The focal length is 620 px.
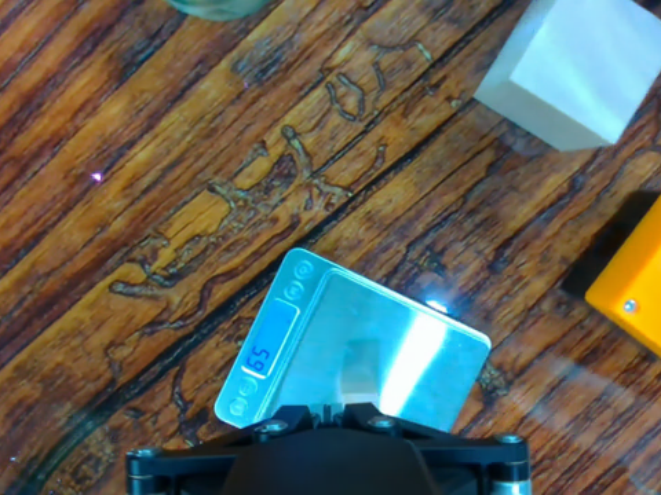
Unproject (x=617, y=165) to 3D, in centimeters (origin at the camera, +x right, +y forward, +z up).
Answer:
(15.9, 34.5, 4.5)

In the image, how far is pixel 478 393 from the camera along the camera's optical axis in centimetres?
35.5

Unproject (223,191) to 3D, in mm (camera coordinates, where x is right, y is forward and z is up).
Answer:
(-57, 335, 30)

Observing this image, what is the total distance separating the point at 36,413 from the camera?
341 millimetres

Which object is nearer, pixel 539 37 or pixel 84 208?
pixel 539 37

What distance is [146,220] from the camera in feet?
1.095

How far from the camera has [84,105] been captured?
0.327 m

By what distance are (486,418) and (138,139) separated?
24.8cm

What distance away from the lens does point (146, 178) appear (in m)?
0.332

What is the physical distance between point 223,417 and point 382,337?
3.78 inches

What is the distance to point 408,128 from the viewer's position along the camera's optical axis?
13.27 inches

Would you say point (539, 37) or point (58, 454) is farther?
point (58, 454)

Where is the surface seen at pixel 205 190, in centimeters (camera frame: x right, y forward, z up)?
(-6.7, 33.4, 3.1)

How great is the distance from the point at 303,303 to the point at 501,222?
0.389ft

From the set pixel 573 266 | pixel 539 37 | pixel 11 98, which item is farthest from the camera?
pixel 573 266

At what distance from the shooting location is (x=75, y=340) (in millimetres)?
338

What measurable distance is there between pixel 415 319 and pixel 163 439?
15.5 cm

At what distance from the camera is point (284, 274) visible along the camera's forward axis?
1.081 ft

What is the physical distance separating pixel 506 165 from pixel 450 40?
73 millimetres

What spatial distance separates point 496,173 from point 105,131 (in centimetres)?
21.1

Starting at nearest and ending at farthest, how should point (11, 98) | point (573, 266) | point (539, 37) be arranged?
point (539, 37) < point (11, 98) < point (573, 266)

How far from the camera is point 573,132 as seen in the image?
0.979 feet

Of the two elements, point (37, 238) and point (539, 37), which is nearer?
point (539, 37)
